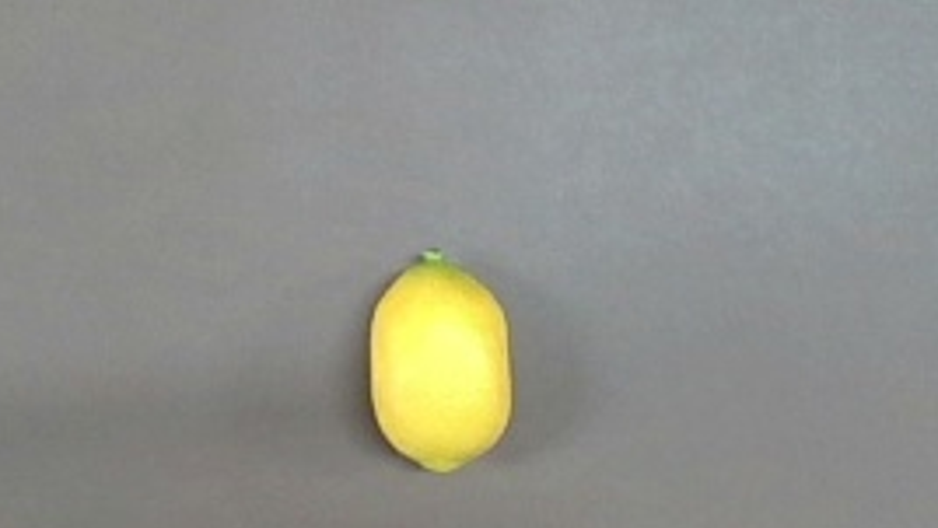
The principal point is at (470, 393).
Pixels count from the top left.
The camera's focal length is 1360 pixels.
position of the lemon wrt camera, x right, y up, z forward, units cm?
-1.4, 2.7, 54.8

